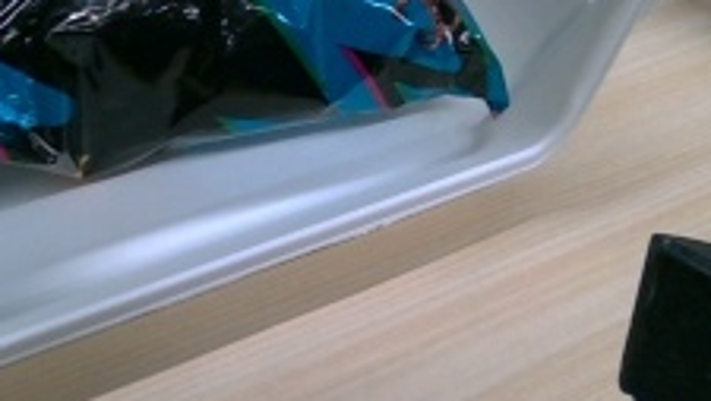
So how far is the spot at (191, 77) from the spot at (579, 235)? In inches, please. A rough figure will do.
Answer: ~6 inches
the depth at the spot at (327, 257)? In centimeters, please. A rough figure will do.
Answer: ~22 centimeters
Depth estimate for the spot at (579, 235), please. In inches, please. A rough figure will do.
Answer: ~10 inches
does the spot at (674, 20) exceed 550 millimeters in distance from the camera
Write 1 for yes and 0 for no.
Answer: 0
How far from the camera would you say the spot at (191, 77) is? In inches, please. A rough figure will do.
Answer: ~7 inches
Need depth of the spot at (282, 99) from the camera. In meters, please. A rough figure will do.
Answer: ~0.20 meters
